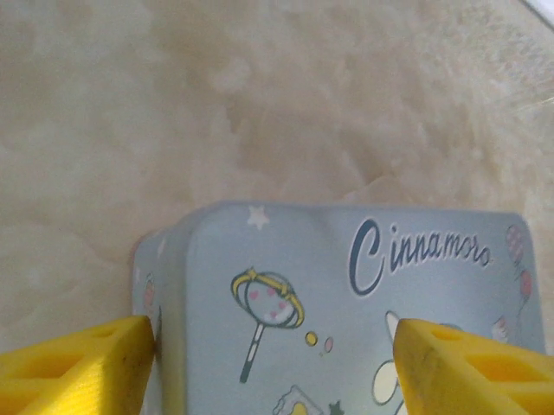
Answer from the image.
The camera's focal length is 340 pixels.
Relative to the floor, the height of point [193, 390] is 7.3 cm.
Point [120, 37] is 0.0 cm above the floor.
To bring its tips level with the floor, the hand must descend 6.6 cm.
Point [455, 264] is 7.6 cm above the floor.
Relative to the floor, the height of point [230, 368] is 7.4 cm.
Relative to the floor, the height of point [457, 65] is 0.0 cm.
